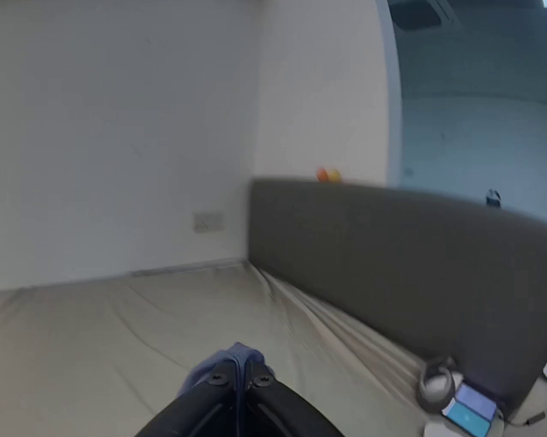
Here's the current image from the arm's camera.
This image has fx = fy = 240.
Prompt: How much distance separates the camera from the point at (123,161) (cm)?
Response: 99.1 centimeters.

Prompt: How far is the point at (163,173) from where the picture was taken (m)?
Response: 1.120 meters.

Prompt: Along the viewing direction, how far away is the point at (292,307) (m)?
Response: 0.876 meters.

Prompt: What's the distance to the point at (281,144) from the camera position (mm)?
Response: 1194 millimeters.

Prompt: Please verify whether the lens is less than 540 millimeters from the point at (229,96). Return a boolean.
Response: False

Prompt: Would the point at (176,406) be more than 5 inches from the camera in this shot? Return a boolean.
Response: False

